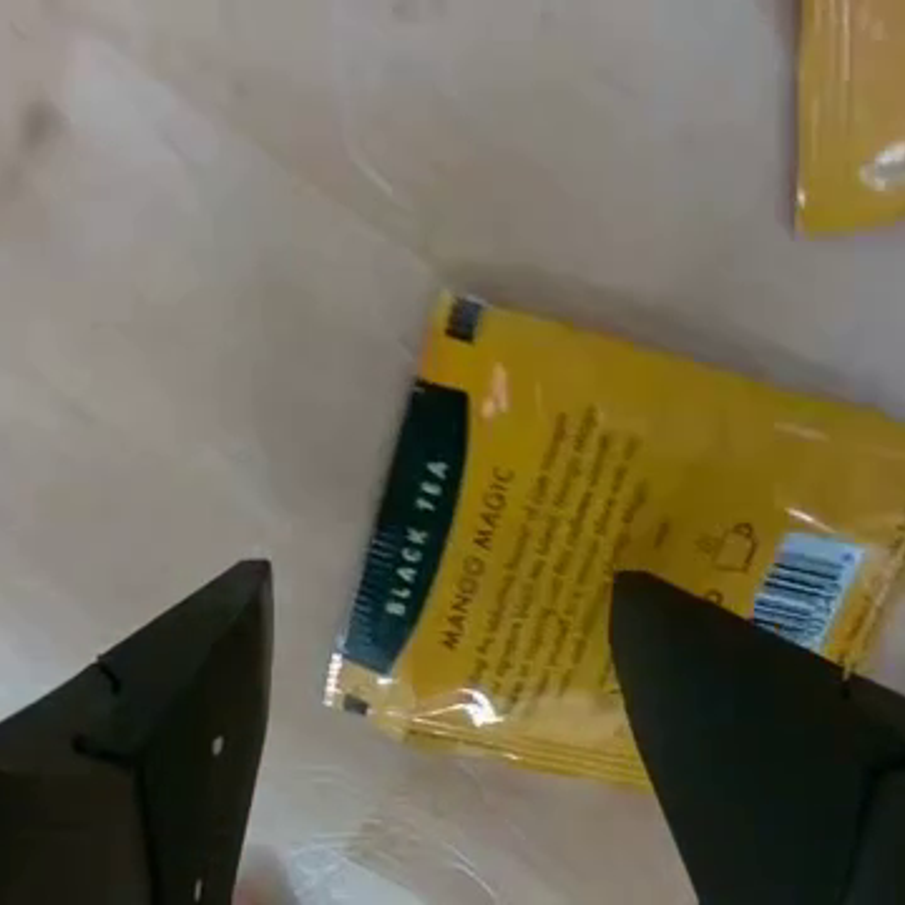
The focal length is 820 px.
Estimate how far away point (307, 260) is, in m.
0.106
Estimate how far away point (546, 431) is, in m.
0.108
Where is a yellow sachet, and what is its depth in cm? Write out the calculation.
Position in the image: (672, 544)
Edge pixels: (380, 501), (869, 639)
Size in pixels = √((869 - 380)² + (639 - 501)²) = 508 px
Physical size ≈ 7.5 cm
Depth = focal length · physical size / size in pixels = 820 · 7.5 / 508 = 12.1 cm
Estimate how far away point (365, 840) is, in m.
0.134
